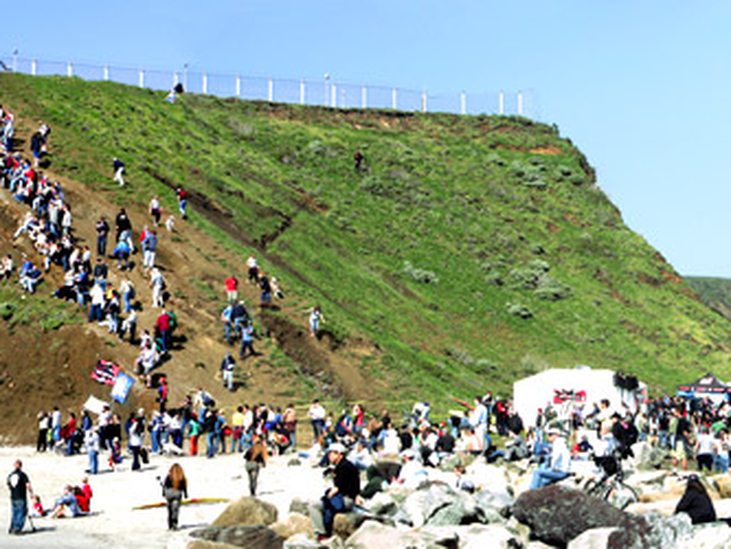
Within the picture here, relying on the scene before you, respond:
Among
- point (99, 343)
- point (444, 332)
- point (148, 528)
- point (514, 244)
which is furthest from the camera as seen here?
point (514, 244)

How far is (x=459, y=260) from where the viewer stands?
67.4 m

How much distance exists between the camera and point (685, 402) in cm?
5158

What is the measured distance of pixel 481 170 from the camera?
79269 mm

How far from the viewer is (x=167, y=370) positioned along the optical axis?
128 ft

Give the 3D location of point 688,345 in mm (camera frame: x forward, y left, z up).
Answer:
(64909, -14552, -3225)

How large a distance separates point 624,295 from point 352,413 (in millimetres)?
31990

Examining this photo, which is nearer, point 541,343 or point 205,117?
point 541,343

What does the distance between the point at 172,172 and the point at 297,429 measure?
74.1ft

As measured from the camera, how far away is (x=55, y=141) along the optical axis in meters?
56.1

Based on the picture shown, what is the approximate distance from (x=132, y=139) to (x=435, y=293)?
1486 centimetres

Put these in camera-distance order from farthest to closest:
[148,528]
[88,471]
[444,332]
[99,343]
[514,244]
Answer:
[514,244] > [444,332] > [99,343] > [88,471] > [148,528]

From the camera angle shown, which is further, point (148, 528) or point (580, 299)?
point (580, 299)

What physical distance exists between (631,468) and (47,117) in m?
34.1

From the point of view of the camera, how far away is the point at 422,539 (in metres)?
21.9

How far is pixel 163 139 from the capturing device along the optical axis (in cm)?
6419

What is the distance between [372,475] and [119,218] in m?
20.4

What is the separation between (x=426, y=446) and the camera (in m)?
33.5

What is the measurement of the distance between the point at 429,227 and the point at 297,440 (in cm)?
3256

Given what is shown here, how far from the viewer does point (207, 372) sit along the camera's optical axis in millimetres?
39526

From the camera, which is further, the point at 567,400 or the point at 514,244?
the point at 514,244

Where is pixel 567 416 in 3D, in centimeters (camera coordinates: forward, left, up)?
(4085, -576, -405)

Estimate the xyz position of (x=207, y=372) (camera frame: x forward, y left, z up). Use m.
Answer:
(39.53, 4.43, -2.74)
